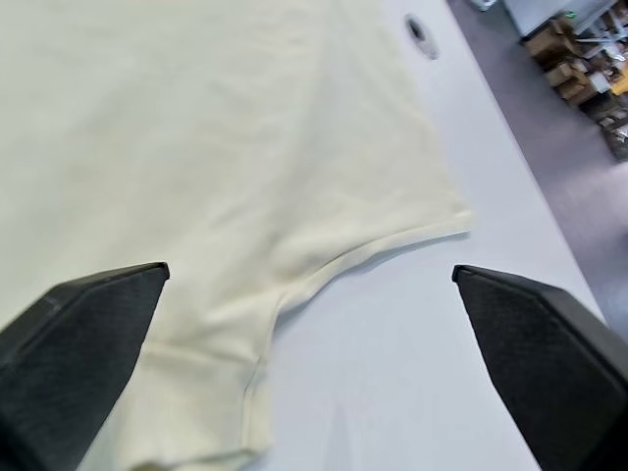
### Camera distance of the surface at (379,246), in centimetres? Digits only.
19.4

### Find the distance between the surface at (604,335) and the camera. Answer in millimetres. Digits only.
54

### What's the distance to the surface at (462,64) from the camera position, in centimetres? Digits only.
41.7

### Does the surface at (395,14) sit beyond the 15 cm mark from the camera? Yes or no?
Yes

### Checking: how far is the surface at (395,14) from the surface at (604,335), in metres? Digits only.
0.409

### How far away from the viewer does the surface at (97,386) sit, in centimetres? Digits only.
6.7

